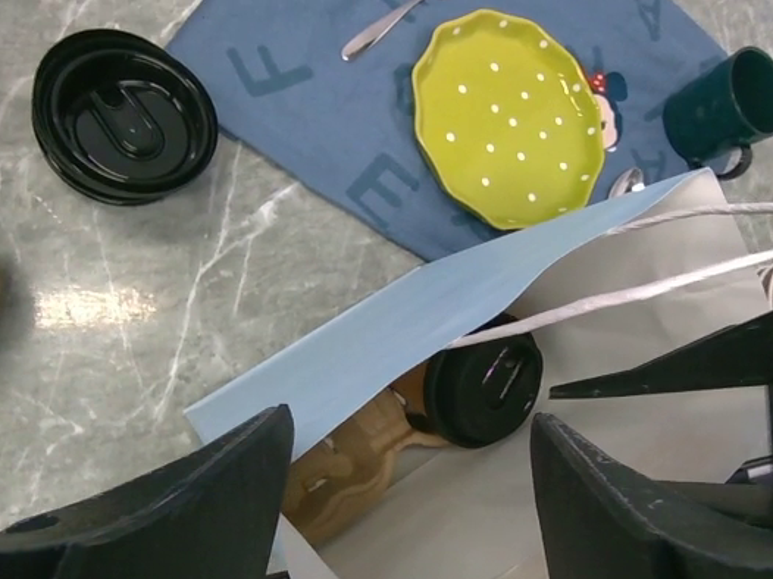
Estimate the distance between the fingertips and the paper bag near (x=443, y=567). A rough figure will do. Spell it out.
one hundred forty-five millimetres
